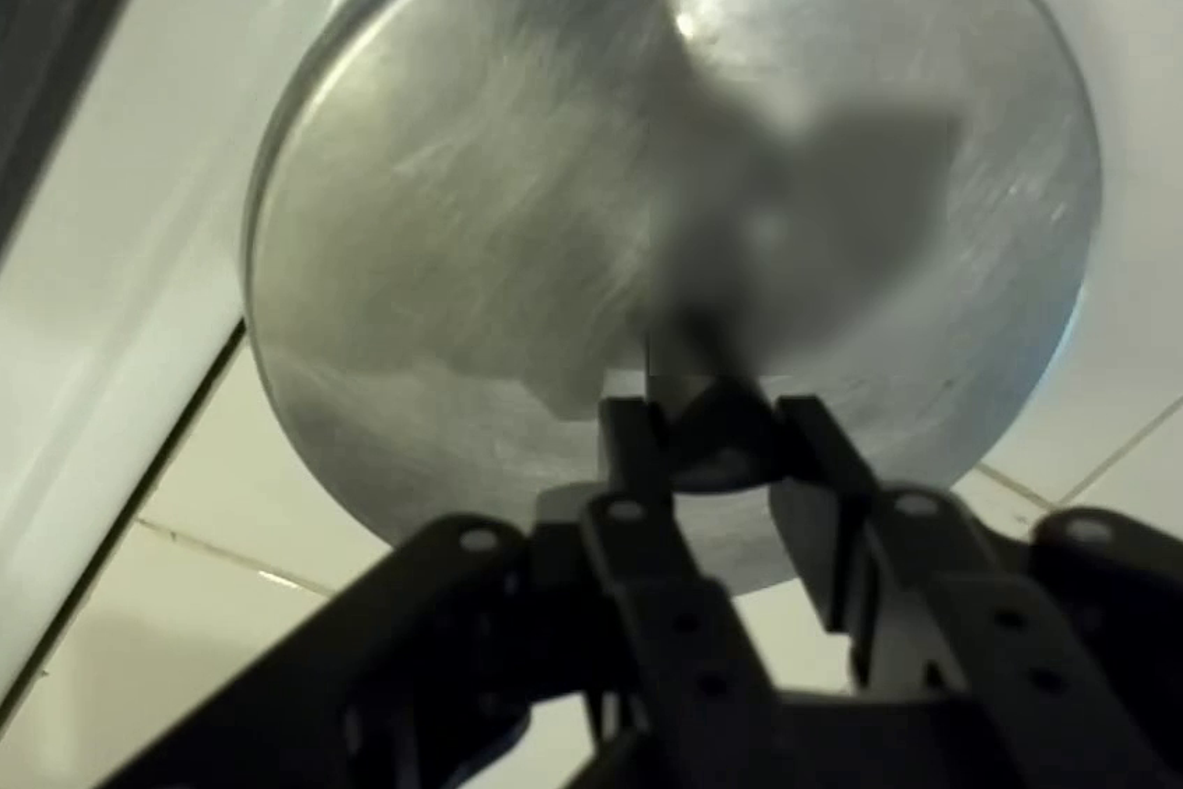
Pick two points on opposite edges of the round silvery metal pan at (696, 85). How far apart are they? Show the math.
True span ≈ 13.9 cm
Edges: (247, 219), (1094, 133)
Span in the image = √((1094 - 247)² + (219 - 133)²) = 851 px
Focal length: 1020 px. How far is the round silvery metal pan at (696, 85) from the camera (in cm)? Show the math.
Distance from the camera = focal length × true span / span in the image = 1020 × 13.9 / 851 = 16.7 cm
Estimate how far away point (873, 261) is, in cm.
17.4
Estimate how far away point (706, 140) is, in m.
0.16
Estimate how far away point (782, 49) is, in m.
0.15
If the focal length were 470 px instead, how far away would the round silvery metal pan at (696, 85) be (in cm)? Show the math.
Distance from the camera = focal length × true span / span in the image = 470 × 13.9 / 851 = 7.7 cm
